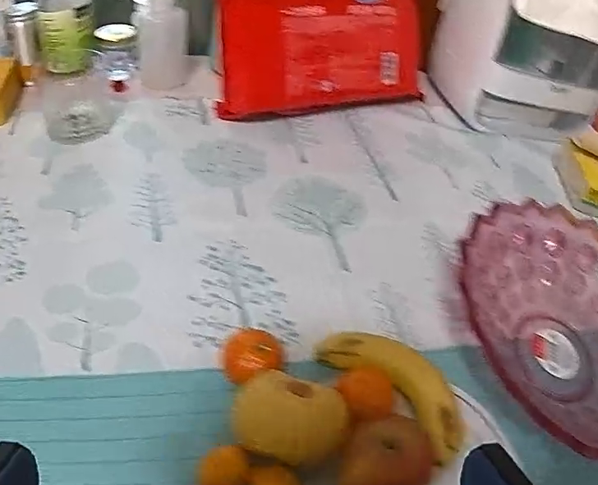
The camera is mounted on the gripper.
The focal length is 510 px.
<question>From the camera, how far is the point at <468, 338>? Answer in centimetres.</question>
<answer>I'd estimate 42.8 cm.</answer>
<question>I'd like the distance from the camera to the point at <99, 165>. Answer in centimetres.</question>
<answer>Estimated at 50.2 cm.</answer>
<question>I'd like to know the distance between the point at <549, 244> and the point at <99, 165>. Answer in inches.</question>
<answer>Just about 18.7 in.</answer>
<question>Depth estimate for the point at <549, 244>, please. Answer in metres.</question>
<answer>0.476 m or so.</answer>
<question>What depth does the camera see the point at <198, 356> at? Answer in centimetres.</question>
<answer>I'd estimate 36.9 cm.</answer>
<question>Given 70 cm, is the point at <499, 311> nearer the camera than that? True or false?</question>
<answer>true</answer>
